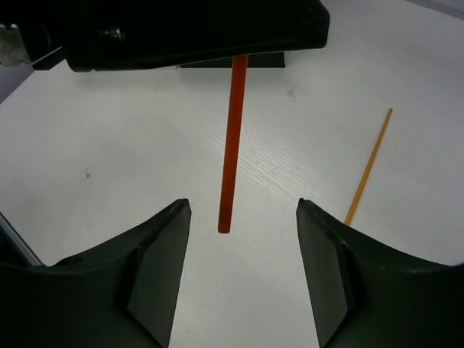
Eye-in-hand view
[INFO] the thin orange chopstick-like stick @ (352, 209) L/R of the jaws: right
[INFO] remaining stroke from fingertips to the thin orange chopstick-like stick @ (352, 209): 5.2in
